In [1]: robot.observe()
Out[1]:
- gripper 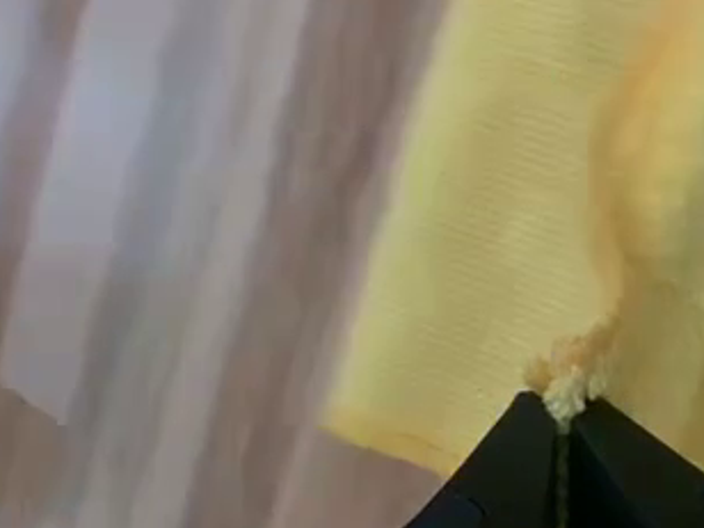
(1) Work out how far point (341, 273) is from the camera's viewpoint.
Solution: Point (341, 273) appears at a camera distance of 18.6 cm.
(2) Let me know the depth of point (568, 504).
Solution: The depth of point (568, 504) is 8.7 cm.
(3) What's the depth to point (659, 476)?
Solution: Point (659, 476) has a depth from the camera of 7.1 cm.
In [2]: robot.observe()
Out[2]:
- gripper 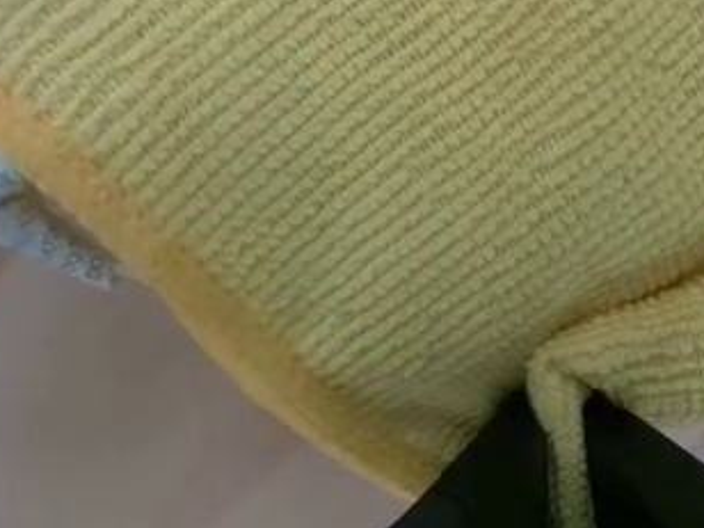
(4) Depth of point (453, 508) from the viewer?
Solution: Along the camera's viewing axis, point (453, 508) is 6.7 cm out.
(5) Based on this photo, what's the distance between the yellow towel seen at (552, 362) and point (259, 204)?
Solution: A string stretched from the yellow towel seen at (552, 362) to point (259, 204) would measure 4.2 cm.
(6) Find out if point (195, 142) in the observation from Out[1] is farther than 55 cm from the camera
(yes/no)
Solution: No
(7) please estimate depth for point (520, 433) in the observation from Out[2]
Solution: The picture puts point (520, 433) in the observation from Out[2] at a depth of 8.6 cm.
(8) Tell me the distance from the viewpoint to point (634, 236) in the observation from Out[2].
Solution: The estimated depth of point (634, 236) in the observation from Out[2] from the camera is 9.3 cm.
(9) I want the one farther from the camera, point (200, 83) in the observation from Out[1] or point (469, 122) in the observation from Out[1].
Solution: In terms of distance to the camera, between point (200, 83) in the observation from Out[1] and point (469, 122) in the observation from Out[1] the larger belongs to point (200, 83) in the observation from Out[1].
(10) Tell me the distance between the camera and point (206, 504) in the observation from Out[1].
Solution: The camera's distance to point (206, 504) in the observation from Out[1] comes out to 20.7 cm.
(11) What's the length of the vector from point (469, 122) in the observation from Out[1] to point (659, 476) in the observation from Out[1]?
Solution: The distance separating point (469, 122) in the observation from Out[1] and point (659, 476) in the observation from Out[1] is roughly 10.4 cm.
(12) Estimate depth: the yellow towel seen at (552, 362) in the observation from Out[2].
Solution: From where the picture was taken, the yellow towel seen at (552, 362) in the observation from Out[2] is about 9.3 cm away.
